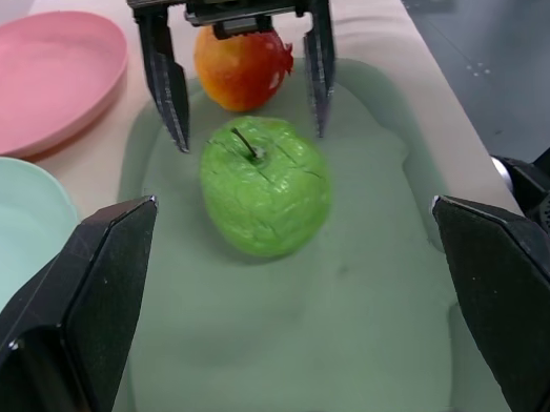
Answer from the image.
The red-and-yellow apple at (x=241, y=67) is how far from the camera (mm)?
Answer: 273 mm.
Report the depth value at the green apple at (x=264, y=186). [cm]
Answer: 19.4 cm.
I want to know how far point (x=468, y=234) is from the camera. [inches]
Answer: 3.5 in.
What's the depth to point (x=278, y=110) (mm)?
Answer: 304 mm.
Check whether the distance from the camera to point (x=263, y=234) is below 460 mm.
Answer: Yes.
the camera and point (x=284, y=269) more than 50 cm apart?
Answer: No.
